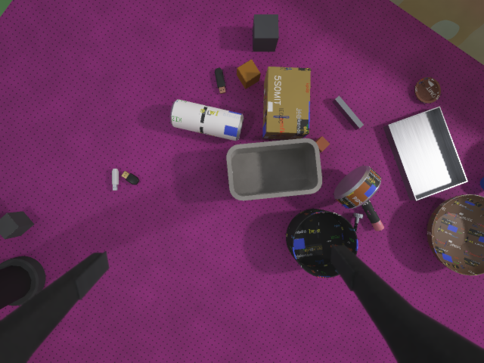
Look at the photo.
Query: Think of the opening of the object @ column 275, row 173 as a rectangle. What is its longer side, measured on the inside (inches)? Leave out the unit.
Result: 5.9
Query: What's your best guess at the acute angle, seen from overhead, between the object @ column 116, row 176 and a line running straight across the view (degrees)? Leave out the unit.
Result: 89
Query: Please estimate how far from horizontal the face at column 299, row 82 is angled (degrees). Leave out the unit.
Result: 0
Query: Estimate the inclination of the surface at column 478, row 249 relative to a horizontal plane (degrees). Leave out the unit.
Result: 35
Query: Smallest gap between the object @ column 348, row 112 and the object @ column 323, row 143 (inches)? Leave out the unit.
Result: 2.8
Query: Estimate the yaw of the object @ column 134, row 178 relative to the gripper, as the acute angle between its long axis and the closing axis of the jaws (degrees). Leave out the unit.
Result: 35
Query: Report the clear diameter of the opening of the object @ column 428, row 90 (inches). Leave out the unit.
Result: 1.8
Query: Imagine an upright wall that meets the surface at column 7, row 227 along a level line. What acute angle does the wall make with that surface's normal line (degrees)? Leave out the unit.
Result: 0
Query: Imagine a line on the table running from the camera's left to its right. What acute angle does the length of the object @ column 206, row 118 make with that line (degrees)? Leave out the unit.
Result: 12
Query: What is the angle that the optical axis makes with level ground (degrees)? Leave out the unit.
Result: 88
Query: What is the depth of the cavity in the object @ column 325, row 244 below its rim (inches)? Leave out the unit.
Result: 2.2
